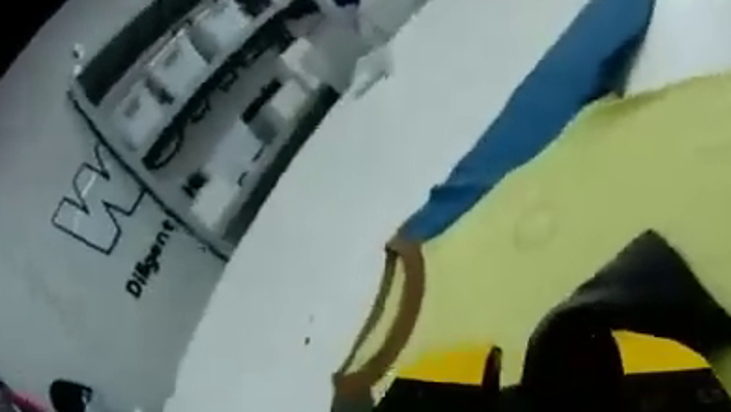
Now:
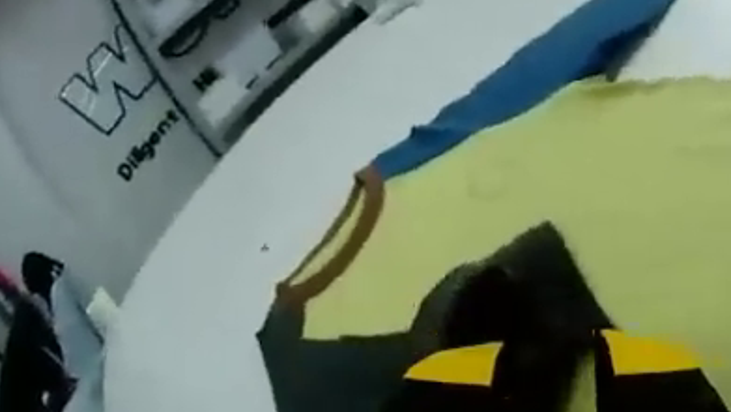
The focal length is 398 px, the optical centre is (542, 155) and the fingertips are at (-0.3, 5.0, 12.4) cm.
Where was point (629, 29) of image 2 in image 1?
[621, 44]
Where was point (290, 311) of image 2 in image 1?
[358, 401]
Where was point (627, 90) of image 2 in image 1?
[637, 103]
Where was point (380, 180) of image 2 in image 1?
[414, 247]
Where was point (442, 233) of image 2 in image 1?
[502, 286]
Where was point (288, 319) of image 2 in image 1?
[358, 409]
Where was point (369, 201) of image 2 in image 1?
[409, 270]
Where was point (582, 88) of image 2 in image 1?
[594, 111]
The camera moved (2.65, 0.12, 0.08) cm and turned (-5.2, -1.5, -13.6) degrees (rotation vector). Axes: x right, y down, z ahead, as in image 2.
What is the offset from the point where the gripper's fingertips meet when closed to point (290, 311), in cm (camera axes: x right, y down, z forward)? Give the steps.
Same point in image 1: (358, 401)
Lens distortion: too large to triangulate
Depth ≈ 22.6 cm
Right of the camera ≈ -17.9 cm
Down from the camera ≈ 11.1 cm
From the fingertips = (right, down, depth) - fingertips = (-17.9, 11.1, 22.6) - (-0.3, 5.0, 12.4) = (-17.6, 6.1, 10.2) cm
Between the fingers? no
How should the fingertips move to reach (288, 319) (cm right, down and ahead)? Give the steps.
Same point in image 1: (358, 409)
Lens distortion: too large to triangulate
Depth ≈ 22.2 cm
Right of the camera ≈ -17.9 cm
Down from the camera ≈ 11.5 cm
From the fingertips = (right, down, depth) - fingertips = (-17.9, 11.5, 22.2) - (-0.3, 5.0, 12.4) = (-17.6, 6.5, 9.8) cm
Between the fingers? no
